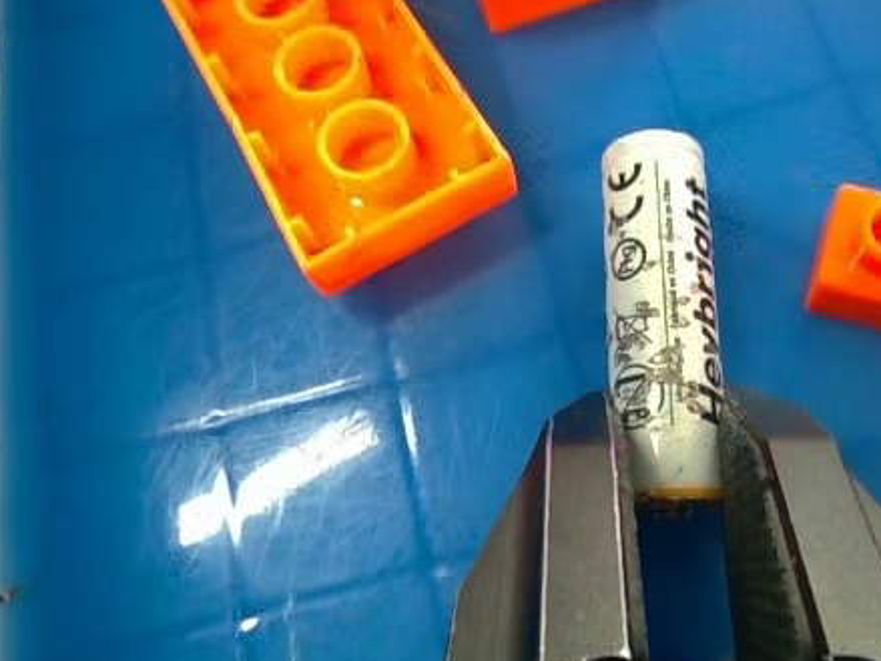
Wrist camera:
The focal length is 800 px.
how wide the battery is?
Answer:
0.015 meters
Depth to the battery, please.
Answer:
0.105 meters
